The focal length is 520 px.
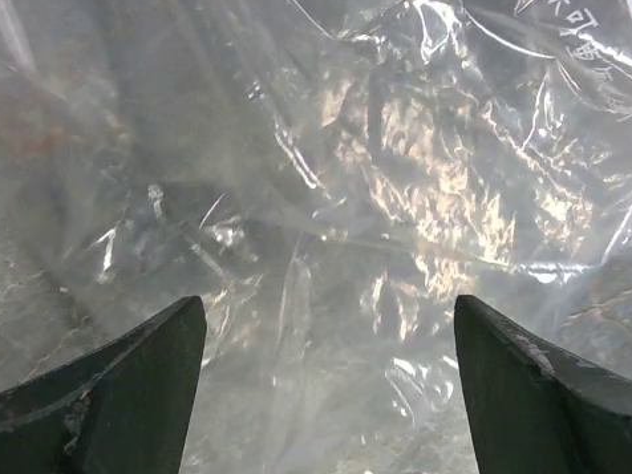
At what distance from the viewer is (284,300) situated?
7.59 inches

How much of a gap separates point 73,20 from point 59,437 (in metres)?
0.122

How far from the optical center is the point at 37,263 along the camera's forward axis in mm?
157

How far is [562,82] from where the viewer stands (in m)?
0.229

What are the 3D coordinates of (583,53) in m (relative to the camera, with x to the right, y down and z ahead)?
(0.122, -0.084, 0.231)

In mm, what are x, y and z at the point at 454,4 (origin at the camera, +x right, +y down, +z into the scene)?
(54, -90, 199)

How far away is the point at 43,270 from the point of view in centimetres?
15.8

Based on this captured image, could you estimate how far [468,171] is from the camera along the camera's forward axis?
0.710 feet

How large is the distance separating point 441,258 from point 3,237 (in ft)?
0.522

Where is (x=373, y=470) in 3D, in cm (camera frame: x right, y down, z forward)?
(2.6, 10.3, 22.6)

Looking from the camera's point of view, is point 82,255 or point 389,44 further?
point 389,44

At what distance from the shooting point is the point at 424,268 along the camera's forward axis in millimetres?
216

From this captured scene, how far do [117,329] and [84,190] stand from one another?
0.046m

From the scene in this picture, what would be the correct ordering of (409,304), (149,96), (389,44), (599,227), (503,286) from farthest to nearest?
(599,227), (503,286), (409,304), (389,44), (149,96)

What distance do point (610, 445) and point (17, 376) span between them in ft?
0.530

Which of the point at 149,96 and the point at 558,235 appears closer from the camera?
the point at 149,96

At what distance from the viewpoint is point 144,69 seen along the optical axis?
0.159m

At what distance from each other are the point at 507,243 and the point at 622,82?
100mm

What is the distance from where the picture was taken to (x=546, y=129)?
0.230 metres

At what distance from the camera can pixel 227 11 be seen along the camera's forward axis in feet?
0.542

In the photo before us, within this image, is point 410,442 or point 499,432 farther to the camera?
point 410,442

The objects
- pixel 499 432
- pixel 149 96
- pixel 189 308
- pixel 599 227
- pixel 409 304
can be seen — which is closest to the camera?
pixel 499 432

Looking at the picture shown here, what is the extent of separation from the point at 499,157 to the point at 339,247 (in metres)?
0.084
